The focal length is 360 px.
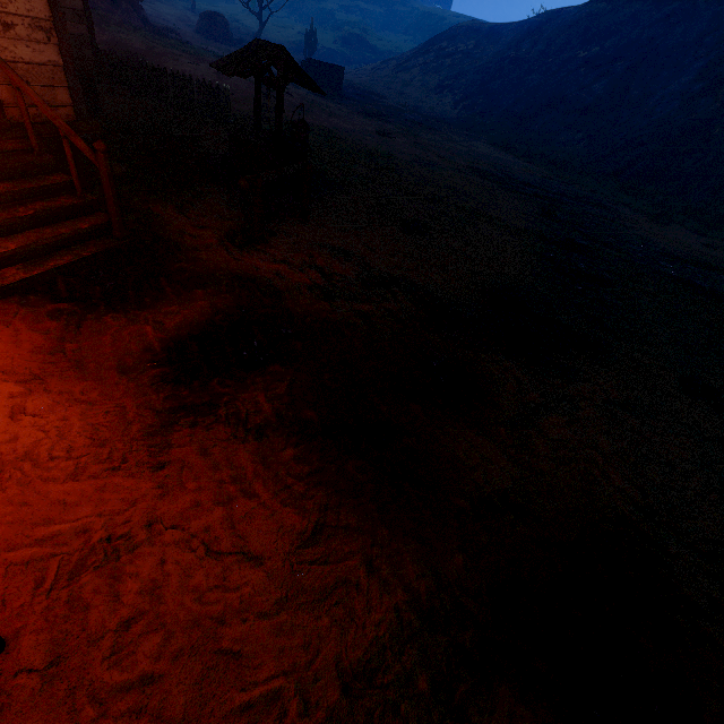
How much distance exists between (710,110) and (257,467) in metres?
28.9

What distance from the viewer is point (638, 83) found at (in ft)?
82.8

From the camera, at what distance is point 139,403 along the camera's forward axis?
2.85m

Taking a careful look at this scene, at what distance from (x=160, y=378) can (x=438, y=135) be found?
2353cm

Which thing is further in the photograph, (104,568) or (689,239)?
(689,239)

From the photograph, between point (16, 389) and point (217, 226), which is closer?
point (16, 389)

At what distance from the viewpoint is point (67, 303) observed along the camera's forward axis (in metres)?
3.55

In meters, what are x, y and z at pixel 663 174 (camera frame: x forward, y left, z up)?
(18.12, -15.09, 9.37)

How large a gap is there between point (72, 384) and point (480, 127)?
3480cm

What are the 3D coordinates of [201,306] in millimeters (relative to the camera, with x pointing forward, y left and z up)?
(3986, 1763, 617)

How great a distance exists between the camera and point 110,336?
10.9ft

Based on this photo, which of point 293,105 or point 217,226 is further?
point 293,105

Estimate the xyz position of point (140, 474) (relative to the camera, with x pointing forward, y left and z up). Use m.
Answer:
(2.43, 1.48, -0.76)

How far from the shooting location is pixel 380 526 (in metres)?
2.47

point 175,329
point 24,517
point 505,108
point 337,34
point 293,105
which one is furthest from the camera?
point 337,34

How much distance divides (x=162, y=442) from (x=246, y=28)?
63754mm

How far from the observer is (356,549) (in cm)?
232

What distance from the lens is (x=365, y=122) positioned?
1920 cm

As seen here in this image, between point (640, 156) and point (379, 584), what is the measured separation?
84.7ft

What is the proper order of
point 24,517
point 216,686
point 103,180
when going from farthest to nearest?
point 103,180, point 24,517, point 216,686

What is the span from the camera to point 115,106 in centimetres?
966

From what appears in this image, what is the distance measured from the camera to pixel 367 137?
1530 centimetres

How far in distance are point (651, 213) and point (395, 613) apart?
17408mm
